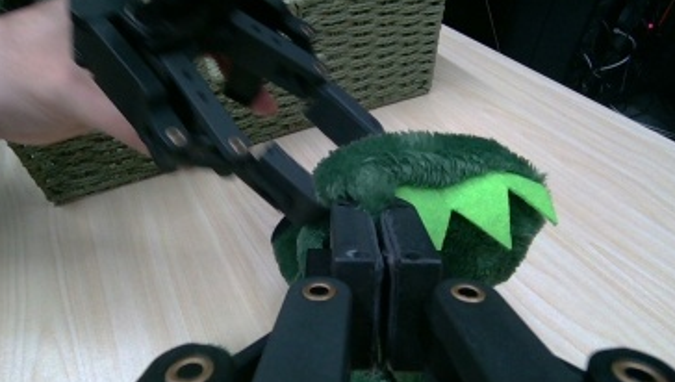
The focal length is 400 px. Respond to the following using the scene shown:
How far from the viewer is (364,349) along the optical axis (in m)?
0.077

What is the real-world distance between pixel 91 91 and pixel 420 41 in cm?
31.6

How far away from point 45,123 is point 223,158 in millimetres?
104

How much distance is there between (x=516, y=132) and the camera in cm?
39.8

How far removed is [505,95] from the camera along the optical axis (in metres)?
0.447

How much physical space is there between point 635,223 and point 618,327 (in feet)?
0.335

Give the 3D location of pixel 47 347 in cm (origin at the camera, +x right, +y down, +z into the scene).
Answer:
(-17.5, 9.5, 23.7)

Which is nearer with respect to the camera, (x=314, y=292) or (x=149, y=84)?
(x=314, y=292)

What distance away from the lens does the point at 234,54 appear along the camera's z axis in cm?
18.9

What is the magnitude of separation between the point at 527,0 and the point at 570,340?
1430 millimetres

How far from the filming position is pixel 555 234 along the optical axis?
0.996 feet

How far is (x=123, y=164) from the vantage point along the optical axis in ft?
1.069

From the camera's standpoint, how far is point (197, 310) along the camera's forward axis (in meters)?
0.255

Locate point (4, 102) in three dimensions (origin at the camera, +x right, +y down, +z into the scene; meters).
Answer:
(-0.152, -0.040, 0.179)

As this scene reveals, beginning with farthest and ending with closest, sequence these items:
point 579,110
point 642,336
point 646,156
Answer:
point 579,110, point 646,156, point 642,336

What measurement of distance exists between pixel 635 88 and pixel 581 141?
1543 mm

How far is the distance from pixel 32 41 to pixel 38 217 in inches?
7.76

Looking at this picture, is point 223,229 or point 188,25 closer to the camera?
point 188,25

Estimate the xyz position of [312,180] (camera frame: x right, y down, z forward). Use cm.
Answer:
(-1.0, -0.4, 15.7)

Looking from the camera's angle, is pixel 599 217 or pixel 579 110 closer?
pixel 599 217

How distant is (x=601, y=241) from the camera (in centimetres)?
29.9

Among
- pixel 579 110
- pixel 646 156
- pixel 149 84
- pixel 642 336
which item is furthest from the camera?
pixel 579 110

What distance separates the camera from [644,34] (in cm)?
139.6
